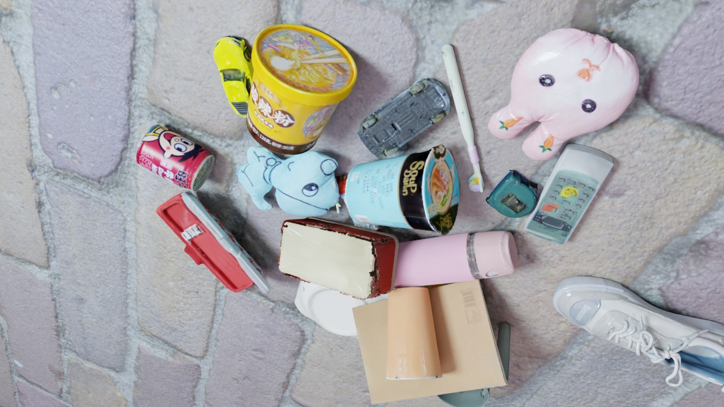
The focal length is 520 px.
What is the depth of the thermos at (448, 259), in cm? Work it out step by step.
Opposite edges: (396, 265), (517, 250)
Actual size parallel to the image plane ≈ 17.1 cm
Apparent size = √((517 − 396)² + (265 − 250)²) = 122 px
Depth = focal length × actual size ÷ apparent size = 520 × 17.1 ÷ 122 = 72.9 cm
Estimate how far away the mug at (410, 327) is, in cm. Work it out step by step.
Opposite edges: (413, 287), (413, 379)
Actual size parallel to the image plane ≈ 13.1 cm
Apparent size = 379 − 287 = 92 px
Depth = focal length × actual size ÷ apparent size = 520 × 13.1 ÷ 92 = 74.0 cm
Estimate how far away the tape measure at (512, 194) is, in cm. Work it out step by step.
Opposite edges: (527, 178), (501, 214)
Actual size parallel to the image plane ≈ 5.5 cm
Apparent size = √((527 − 501)² + (214 − 178)²) = 44 px
Depth = focal length × actual size ÷ apparent size = 520 × 5.5 ÷ 44 = 65.0 cm
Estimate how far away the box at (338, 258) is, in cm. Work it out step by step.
Opposite edges: (280, 245), (395, 271)
Actual size parallel to the image plane ≈ 16.3 cm
Apparent size = √((395 − 280)² + (271 − 245)²) = 118 px
Depth = focal length × actual size ÷ apparent size = 520 × 16.3 ÷ 118 = 71.8 cm
